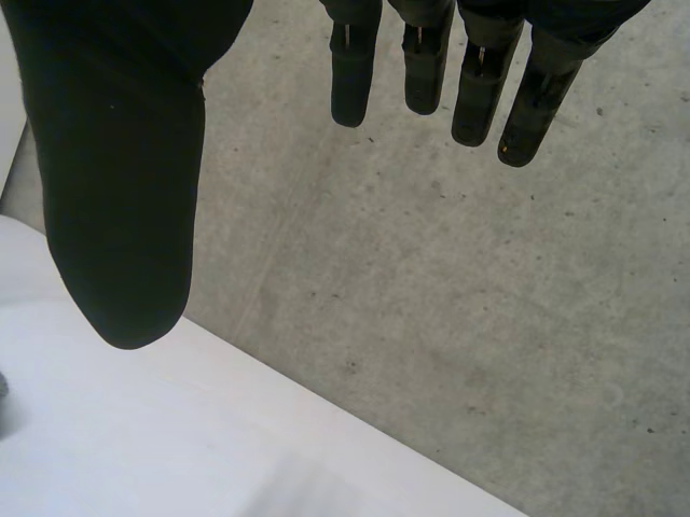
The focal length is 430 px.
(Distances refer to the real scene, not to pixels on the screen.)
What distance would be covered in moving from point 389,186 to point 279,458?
427mm

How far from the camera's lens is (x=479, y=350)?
2.194 ft

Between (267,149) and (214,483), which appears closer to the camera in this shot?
(214,483)

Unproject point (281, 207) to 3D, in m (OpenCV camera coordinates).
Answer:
(-0.102, -0.082, 0.732)

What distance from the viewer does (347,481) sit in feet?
1.81

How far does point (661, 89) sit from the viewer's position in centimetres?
59.1

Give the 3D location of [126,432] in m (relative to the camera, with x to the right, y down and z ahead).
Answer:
(-0.236, 0.195, 0.462)

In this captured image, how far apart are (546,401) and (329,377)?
13.58 inches

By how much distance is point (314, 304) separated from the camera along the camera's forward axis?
0.73 meters

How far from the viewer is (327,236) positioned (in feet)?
2.35

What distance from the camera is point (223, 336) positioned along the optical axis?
768 mm

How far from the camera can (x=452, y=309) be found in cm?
67.5

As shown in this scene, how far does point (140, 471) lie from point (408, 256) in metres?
0.46

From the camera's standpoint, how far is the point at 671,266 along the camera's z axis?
0.60 metres

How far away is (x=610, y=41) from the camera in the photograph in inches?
23.74

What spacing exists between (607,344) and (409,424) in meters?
0.33

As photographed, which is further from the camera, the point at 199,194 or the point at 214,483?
the point at 199,194

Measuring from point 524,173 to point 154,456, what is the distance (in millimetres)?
613

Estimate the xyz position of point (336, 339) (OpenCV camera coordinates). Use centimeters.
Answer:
(-0.7, 14.4, 72.1)

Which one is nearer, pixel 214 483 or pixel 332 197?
pixel 214 483

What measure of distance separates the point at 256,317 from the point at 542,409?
0.49 meters
